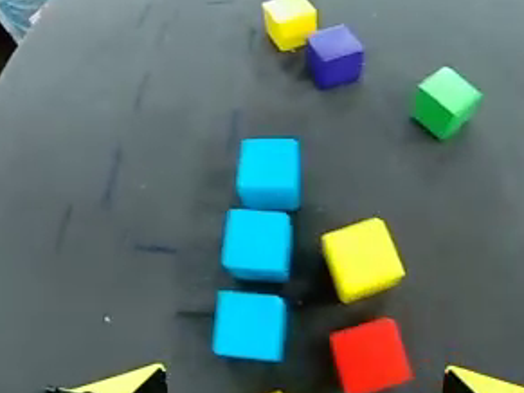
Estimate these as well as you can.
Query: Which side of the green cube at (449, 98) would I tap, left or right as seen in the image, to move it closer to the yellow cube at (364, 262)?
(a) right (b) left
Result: a
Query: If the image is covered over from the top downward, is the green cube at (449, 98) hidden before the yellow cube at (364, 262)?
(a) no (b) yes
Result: b
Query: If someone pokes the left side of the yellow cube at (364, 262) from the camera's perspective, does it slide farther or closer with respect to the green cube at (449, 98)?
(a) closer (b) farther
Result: a
